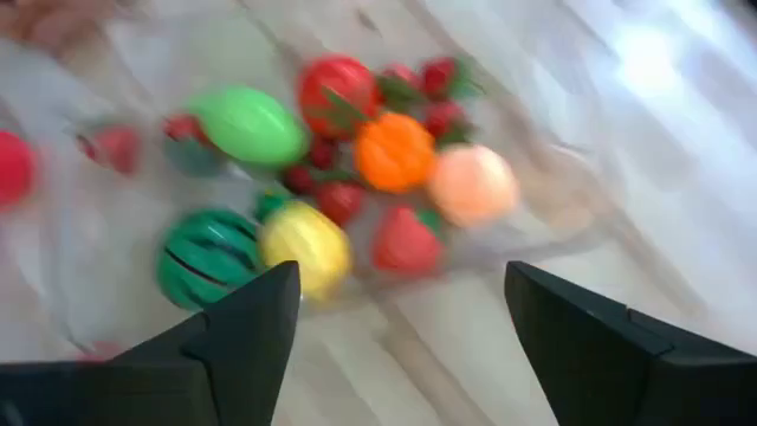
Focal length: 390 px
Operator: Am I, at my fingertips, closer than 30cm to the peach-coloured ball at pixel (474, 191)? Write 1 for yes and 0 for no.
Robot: 1
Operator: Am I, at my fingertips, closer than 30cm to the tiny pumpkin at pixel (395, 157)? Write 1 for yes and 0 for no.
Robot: 1
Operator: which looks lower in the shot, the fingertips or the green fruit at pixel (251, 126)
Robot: the fingertips
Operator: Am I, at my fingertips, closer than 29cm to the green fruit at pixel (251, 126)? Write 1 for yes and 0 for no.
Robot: 1
